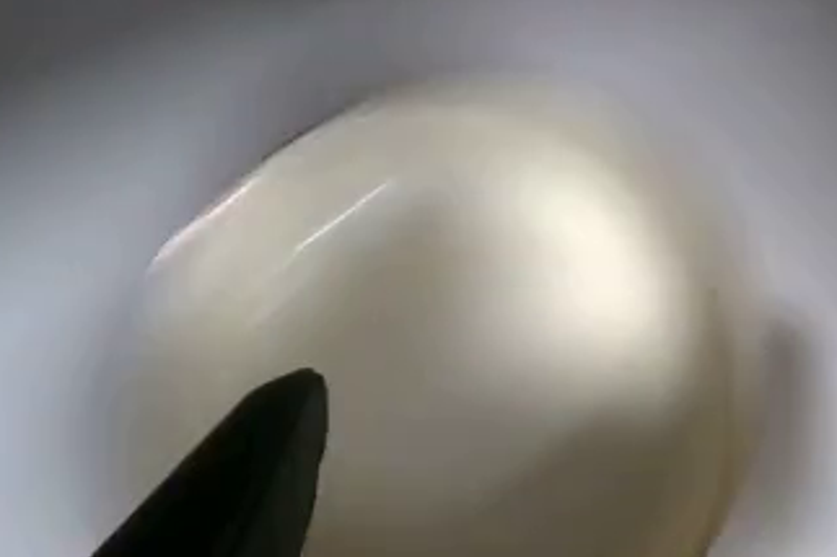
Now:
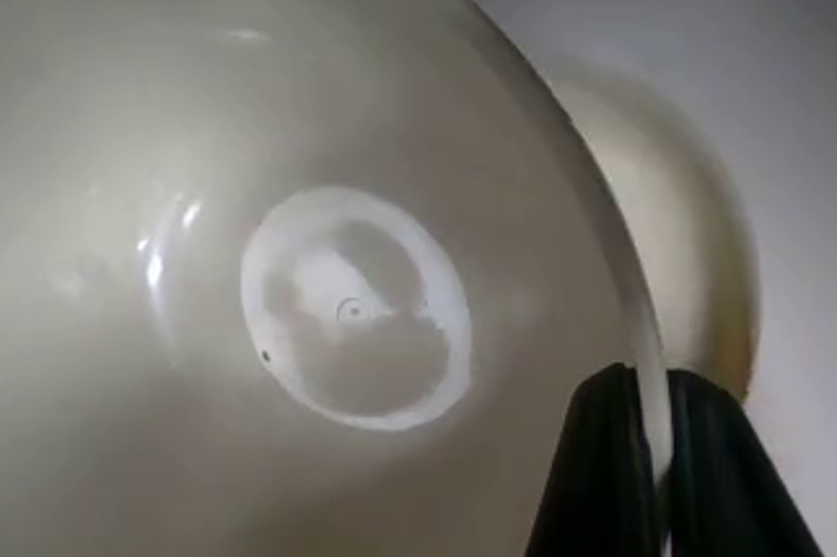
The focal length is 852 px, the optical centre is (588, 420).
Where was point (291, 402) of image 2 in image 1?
hidden
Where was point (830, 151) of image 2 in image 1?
out of view
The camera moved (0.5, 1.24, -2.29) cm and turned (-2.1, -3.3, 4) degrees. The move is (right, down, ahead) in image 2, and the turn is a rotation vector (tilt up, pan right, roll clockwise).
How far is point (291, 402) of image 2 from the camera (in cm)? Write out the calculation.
Same point in image 1: hidden, so can't triangulate
Estimated depth ~ 20.0 cm
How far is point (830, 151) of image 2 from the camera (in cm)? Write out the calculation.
Same point in image 1: out of view, so can't triangulate
Estimated depth ~ 20.9 cm
